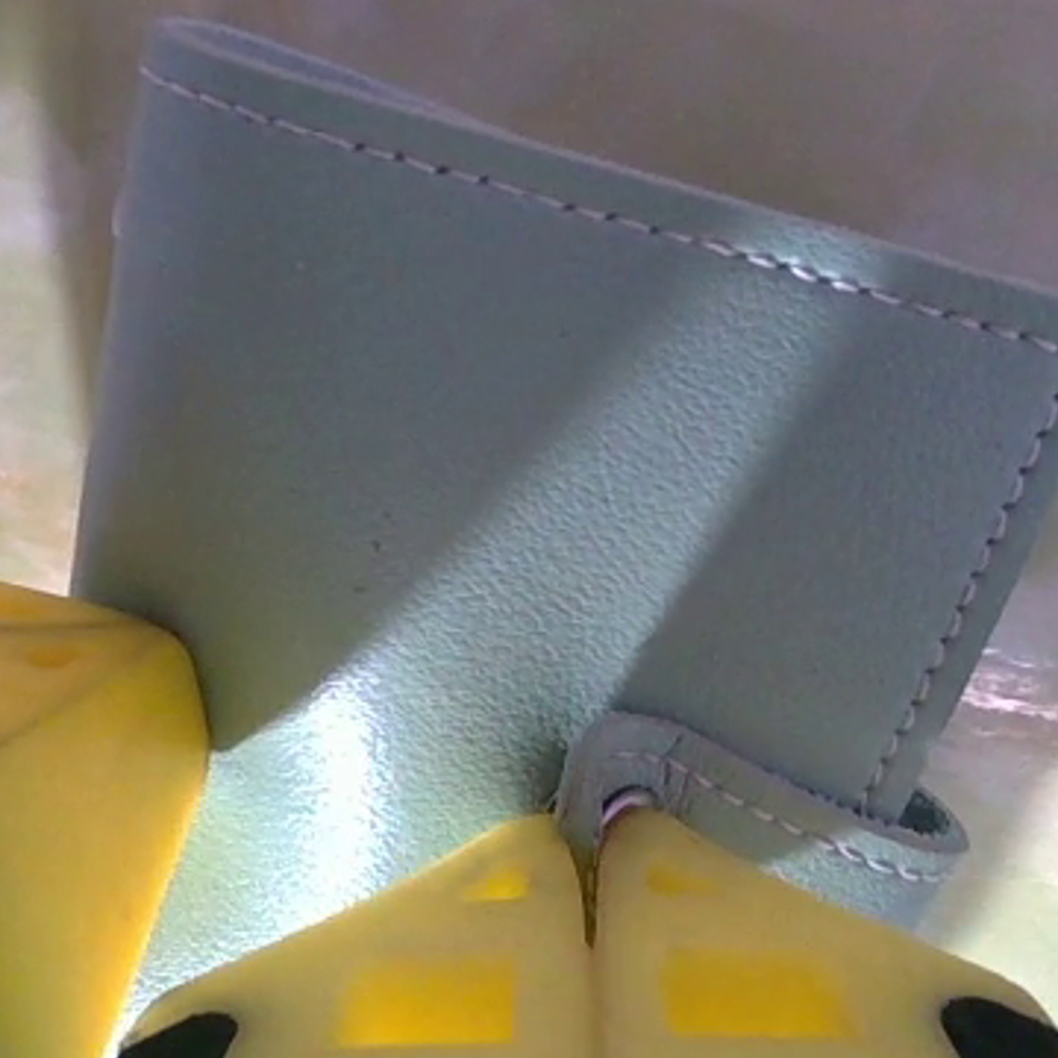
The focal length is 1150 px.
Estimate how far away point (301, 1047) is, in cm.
6.1
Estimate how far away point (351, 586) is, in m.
0.096
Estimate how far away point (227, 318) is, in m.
0.091
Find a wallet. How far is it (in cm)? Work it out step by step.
Location: (536, 477)
Edge pixels: (86, 487), (930, 742)
Size in pixels = sqrt((930 - 86)**2 + (742 - 487)**2) = 882 px
True size ~ 7.5 cm
Distance = focal length * true size / size in pixels = 1150 * 7.5 / 882 = 9.8 cm
